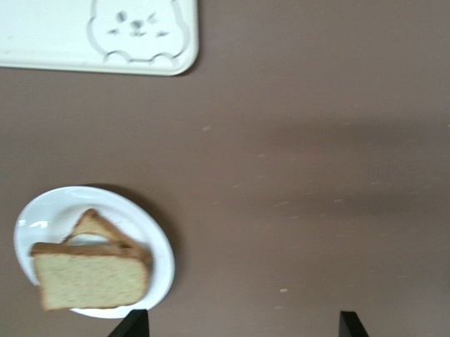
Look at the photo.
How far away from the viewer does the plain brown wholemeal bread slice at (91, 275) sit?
Roughly 447 mm.
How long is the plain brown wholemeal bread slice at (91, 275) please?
It comes to about 145 mm.
